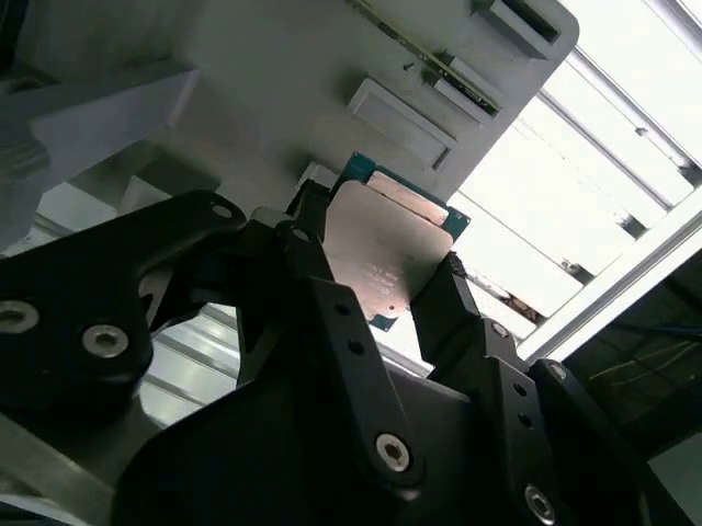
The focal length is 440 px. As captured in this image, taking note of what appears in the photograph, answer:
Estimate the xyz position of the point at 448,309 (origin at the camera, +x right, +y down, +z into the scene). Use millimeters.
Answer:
(31, 16, 137)

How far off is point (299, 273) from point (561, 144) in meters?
0.195

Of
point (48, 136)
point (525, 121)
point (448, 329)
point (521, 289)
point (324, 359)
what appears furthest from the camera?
point (521, 289)

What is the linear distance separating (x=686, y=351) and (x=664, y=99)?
4.749ft

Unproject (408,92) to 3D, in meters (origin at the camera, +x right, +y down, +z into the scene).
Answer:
(0.029, -0.081, 0.211)

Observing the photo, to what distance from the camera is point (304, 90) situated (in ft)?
0.692

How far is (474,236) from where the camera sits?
0.841 ft

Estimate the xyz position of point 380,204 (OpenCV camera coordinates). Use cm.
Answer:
(1.0, -1.8, 13.8)

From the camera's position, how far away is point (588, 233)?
25.7cm

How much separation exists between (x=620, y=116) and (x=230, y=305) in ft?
0.735

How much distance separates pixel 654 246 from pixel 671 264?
1.9 cm

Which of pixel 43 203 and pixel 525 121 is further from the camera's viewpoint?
pixel 43 203

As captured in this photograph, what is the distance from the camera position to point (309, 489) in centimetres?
6.3

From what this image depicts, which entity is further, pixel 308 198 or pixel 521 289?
pixel 521 289

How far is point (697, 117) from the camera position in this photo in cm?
22.5

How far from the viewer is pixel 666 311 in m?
1.242

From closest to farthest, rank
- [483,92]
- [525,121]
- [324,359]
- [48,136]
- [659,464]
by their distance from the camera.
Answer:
[324,359], [48,136], [483,92], [525,121], [659,464]

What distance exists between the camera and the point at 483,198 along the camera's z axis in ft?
0.802

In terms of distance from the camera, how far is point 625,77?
215mm

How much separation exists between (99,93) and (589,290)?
28.0 centimetres

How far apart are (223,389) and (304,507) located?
0.913 feet

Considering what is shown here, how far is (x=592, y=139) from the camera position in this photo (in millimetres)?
230

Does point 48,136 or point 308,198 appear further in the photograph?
point 308,198
